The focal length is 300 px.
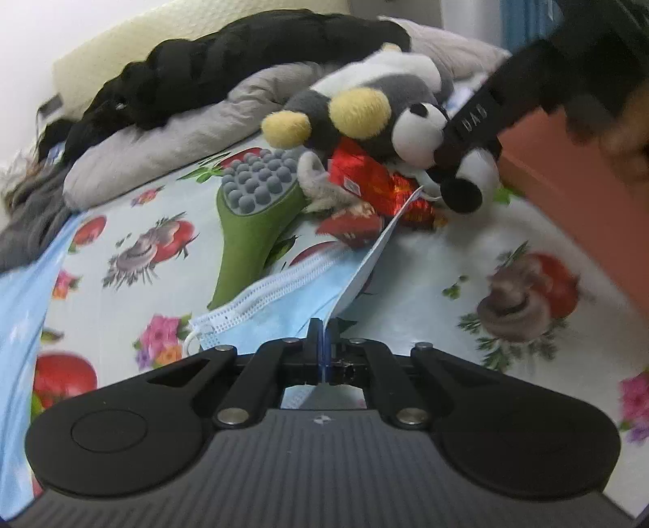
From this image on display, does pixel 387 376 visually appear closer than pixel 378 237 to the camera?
Yes

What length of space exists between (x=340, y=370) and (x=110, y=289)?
0.916ft

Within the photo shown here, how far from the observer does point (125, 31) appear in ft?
3.359

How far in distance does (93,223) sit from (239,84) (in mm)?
339

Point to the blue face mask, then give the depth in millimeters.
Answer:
(284,300), 190 millimeters

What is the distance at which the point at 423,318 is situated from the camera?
19.4cm

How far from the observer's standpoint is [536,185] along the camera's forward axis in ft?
0.799

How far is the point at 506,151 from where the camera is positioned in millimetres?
271

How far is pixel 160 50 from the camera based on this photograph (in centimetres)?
42.6

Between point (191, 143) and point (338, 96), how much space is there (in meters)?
0.289

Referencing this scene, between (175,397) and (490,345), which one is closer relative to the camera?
(175,397)

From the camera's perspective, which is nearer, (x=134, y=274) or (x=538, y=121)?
(x=538, y=121)

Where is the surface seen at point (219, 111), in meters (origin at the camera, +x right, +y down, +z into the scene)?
(-0.180, -0.247, 0.459)

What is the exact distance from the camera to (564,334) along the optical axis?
0.158 m

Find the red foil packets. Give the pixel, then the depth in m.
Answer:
[377,190], 0.248 m

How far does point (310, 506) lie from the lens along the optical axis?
3.6 centimetres

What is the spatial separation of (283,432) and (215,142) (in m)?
0.476

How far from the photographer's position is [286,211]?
0.872 ft

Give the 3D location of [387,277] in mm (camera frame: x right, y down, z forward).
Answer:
(47, 16, 224)
